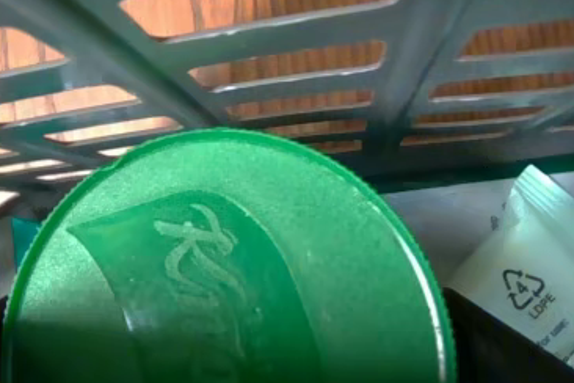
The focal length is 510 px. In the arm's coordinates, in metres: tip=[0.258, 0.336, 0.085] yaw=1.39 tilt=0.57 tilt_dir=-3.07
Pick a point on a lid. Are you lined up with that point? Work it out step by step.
Lid: pixel (225, 295)
Where the gripper would land: (226, 317)
Gap right in the image ≈ 0.003 m
Gap up in the image ≈ 0.009 m
Image right, in the arm's axes = (cos(yaw), sin(yaw)) = (cos(1.39), sin(1.39)) = (0.180, 0.984)
Image up, in the arm's axes = (-sin(yaw), cos(yaw)) = (-0.984, 0.180)
Move = gap right × image right + gap up × image up = 0.003 × (0.180, 0.984) + 0.009 × (-0.984, 0.180) = (-0.008, 0.005) m
New position = tip + move = (0.258, 0.336) + (-0.008, 0.005) = (0.250, 0.341) m
Length of the move = √((-0.008)² + 0.005²) = 0.009 m
Lined up (within 0.02 m)? 0.009 < 0.02, so yes
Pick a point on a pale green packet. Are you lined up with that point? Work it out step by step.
Pale green packet: pixel (552, 275)
Where the gripper would land: (226, 317)
Gap right in the image ≈ 0.075 m
Gap up in the image ≈ 0.003 m
Image right, in the arm's axes = (cos(yaw), sin(yaw)) = (cos(1.39), sin(1.39)) = (0.180, 0.984)
Image up, in the arm's axes = (-sin(yaw), cos(yaw)) = (-0.984, 0.180)
Move = gap right × image right + gap up × image up = 0.075 × (0.180, 0.984) + 0.003 × (-0.984, 0.180) = (0.011, 0.074) m
New position = tip + move = (0.258, 0.336) + (0.011, 0.074) = (0.269, 0.410) m
Length of the move = √(0.011² + 0.074²) = 0.075 m
Lined up (within 0.02 m)? 0.075 ≥ 0.02, so no
